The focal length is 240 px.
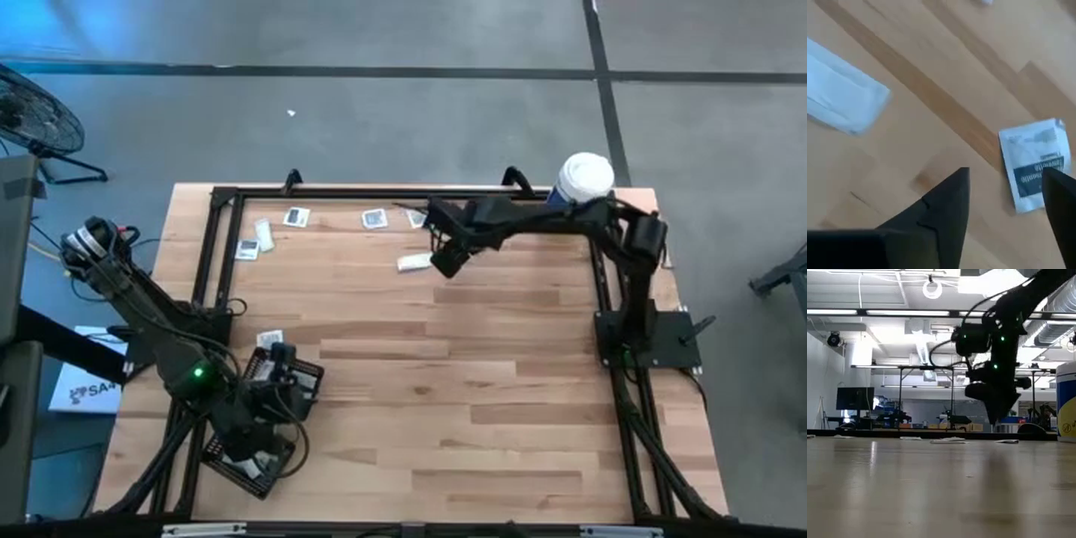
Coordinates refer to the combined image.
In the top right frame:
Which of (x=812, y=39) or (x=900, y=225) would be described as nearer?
(x=900, y=225)

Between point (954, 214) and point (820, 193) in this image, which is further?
point (820, 193)

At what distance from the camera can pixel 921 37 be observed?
0.503 feet

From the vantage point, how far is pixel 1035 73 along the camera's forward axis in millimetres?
160

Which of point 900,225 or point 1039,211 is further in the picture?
point 1039,211

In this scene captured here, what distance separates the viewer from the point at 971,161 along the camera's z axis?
0.519 ft

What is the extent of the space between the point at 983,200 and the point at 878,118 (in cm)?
8.4

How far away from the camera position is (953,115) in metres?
0.156

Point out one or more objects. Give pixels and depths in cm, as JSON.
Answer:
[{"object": "square printed packet", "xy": [1036, 164], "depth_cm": 16.1}, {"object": "strip wrapper", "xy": [810, 67], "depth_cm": 14.9}]

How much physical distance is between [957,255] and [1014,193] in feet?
0.297

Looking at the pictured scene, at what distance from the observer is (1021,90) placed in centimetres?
15.9

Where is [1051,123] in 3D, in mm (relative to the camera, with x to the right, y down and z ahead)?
(78, -8, 162)

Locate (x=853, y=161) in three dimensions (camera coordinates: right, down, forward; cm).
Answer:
(-5.0, 1.6, 15.2)

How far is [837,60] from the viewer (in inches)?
5.91

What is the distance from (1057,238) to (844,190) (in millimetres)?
120

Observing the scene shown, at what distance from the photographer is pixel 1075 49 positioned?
0.162 meters

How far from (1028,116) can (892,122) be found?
0.089 metres

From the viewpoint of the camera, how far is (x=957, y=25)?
0.155 m
